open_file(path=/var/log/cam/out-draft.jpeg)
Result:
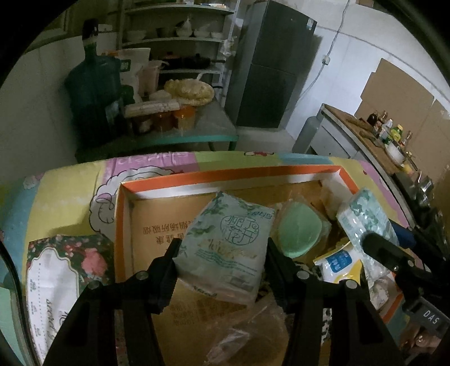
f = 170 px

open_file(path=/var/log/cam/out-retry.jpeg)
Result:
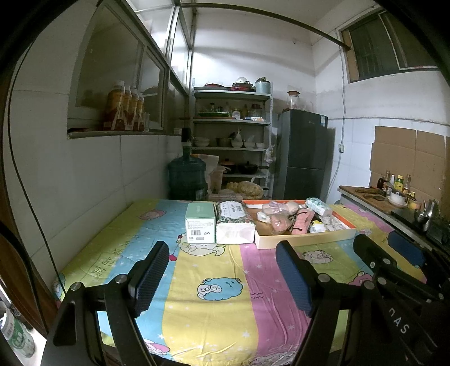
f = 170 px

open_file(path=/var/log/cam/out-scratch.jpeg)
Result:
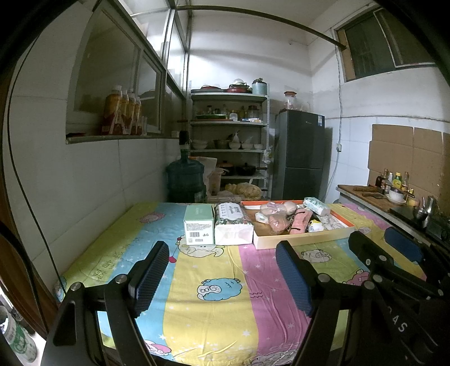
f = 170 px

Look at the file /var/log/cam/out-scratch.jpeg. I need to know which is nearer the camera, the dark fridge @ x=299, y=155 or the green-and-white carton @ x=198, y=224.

Closer: the green-and-white carton

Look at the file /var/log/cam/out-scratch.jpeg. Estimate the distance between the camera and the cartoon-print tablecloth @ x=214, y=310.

Approximately 214 mm.

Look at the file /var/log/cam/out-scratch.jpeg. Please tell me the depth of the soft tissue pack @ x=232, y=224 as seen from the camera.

The camera is 365 mm from the soft tissue pack @ x=232, y=224.

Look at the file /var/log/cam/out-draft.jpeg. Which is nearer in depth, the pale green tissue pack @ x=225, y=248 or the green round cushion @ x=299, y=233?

Looks like the pale green tissue pack.

